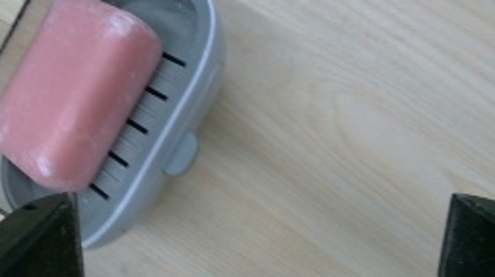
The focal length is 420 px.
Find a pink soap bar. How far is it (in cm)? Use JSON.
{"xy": [74, 88], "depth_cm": 17.2}
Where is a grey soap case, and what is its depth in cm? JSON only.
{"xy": [152, 153], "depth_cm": 18.3}
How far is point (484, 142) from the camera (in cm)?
21.5
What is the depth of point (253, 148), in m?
0.223
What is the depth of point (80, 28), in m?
0.172
